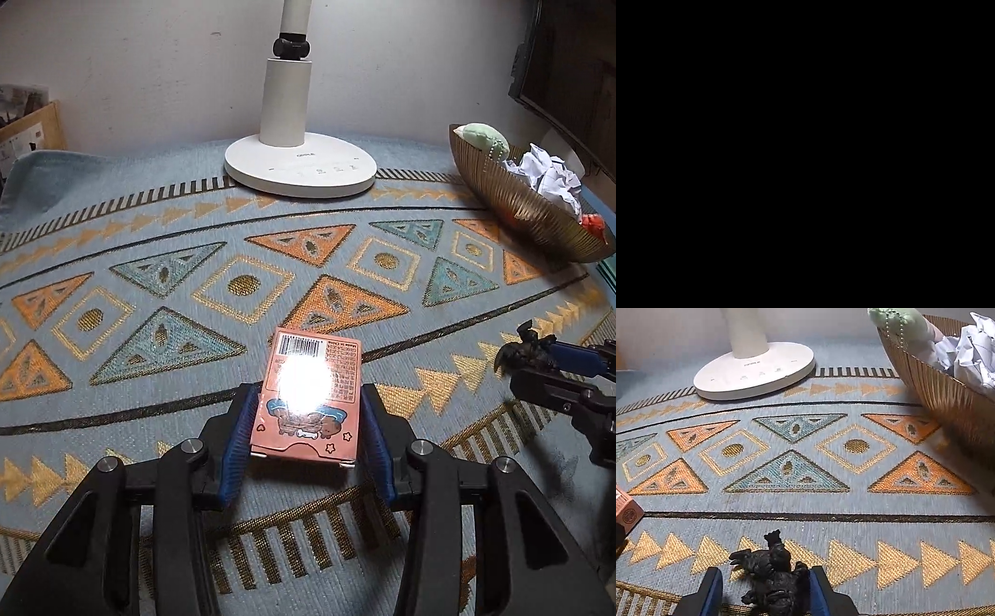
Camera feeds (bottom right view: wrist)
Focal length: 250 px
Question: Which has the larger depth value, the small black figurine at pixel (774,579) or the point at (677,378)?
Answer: The point at (677,378)

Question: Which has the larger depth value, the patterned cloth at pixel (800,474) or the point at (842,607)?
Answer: The patterned cloth at pixel (800,474)

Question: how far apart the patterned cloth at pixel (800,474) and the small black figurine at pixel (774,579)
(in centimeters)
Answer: 8.1 cm

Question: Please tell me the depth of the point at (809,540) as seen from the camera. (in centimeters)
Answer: 13.7 cm

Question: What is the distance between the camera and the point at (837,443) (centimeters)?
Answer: 19.5 cm

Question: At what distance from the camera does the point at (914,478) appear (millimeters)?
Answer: 164 mm

